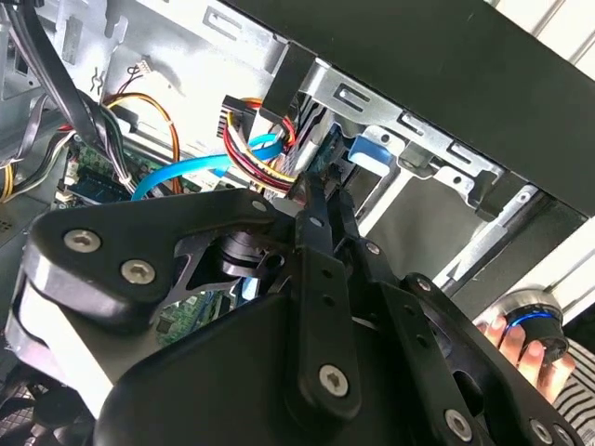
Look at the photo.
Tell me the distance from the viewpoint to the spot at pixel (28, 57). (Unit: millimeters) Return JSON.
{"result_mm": 158}

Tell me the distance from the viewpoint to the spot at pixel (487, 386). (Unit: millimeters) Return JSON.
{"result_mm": 92}

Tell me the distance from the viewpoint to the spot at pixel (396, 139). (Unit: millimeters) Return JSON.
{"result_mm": 141}

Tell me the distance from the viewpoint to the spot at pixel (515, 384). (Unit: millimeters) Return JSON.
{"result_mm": 89}

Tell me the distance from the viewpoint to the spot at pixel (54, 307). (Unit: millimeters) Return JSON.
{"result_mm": 65}

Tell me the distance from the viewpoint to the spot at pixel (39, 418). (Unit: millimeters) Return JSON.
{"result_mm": 321}

